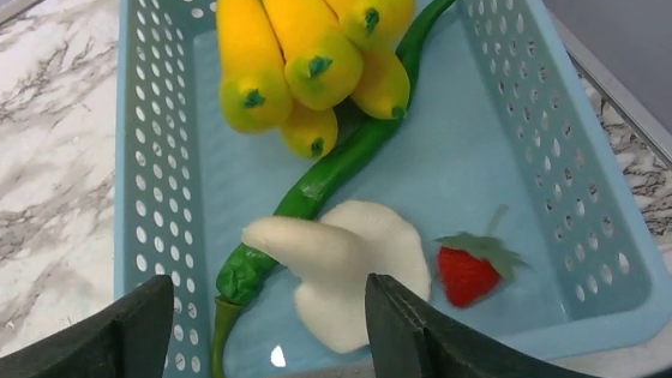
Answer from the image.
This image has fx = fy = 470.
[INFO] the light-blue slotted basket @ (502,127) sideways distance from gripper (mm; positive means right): +131
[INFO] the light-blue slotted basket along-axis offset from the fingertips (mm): 132
